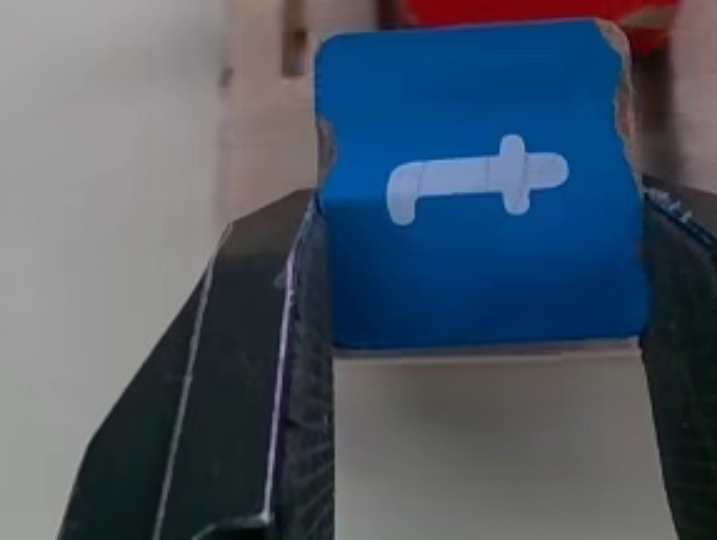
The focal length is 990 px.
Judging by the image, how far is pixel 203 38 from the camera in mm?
116

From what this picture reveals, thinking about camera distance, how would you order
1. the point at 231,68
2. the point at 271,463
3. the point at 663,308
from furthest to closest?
the point at 231,68 → the point at 663,308 → the point at 271,463

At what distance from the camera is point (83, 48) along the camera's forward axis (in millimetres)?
117

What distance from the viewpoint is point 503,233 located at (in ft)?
0.30

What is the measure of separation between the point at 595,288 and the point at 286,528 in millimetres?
40

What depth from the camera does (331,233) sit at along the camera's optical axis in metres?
0.09

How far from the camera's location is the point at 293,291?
7.7 centimetres

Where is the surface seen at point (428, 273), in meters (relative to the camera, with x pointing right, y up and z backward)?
(0.007, 0.000, -0.091)

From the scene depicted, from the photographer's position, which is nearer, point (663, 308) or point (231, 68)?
point (663, 308)

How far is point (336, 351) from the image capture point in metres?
0.09

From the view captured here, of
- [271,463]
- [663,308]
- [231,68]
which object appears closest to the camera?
[271,463]

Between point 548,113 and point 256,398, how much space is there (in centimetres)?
4.2

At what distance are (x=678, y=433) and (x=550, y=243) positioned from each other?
0.064ft

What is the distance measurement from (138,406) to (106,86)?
2.32 inches

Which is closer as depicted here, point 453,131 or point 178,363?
point 178,363

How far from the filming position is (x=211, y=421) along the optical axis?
6.6 cm

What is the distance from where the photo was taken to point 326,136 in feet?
0.31

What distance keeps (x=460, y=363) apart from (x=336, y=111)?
1.15 inches

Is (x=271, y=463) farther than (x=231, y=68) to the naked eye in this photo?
No

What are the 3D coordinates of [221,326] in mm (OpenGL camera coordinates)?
(-10, -4, -72)

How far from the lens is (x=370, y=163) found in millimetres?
93

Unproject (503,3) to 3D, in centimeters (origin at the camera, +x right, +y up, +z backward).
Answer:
(1.6, 2.9, -10.3)
